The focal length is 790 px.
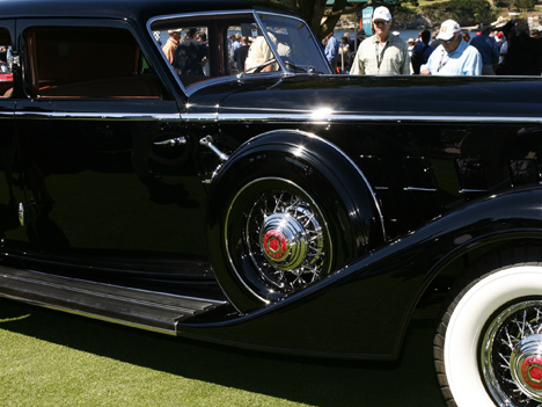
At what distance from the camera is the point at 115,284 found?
4.30 meters

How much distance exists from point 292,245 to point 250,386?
0.75 meters

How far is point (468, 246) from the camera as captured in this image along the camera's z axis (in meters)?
2.78

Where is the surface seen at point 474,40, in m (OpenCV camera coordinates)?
(3.41, -2.73, 13.20)

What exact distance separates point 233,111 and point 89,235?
1211 millimetres

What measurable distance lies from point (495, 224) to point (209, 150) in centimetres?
159

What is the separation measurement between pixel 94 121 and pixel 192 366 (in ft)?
4.44

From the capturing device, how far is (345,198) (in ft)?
10.9

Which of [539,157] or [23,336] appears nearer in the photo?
[539,157]

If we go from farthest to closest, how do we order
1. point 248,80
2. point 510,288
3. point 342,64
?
1. point 342,64
2. point 248,80
3. point 510,288

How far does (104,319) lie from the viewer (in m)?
3.74

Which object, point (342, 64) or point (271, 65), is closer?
point (271, 65)

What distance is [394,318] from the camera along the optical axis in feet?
9.78

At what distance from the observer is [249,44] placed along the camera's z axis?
439 cm

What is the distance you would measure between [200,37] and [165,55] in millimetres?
310

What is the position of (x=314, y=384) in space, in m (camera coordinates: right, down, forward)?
(0.21, 0.86, 3.77)

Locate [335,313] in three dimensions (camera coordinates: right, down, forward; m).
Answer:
(0.25, 0.43, 3.10)

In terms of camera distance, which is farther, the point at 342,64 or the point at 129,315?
the point at 342,64

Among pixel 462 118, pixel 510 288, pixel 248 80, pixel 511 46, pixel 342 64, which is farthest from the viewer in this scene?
pixel 342 64

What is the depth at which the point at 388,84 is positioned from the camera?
3684 millimetres

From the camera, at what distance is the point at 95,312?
380 centimetres

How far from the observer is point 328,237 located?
3.46m

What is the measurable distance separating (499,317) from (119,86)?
240 centimetres
